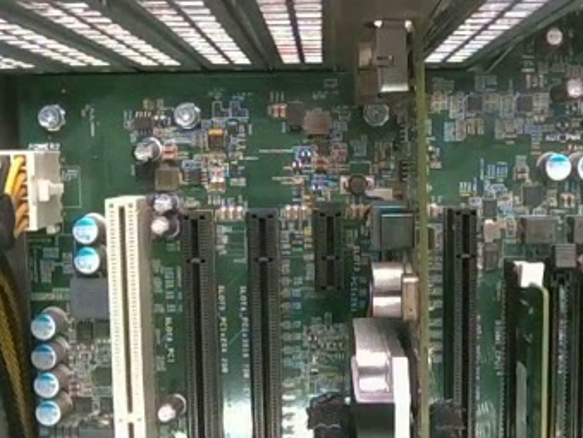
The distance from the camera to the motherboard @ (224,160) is 212 mm.
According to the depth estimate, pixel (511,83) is 206 mm from the camera.
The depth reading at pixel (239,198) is 213 mm.
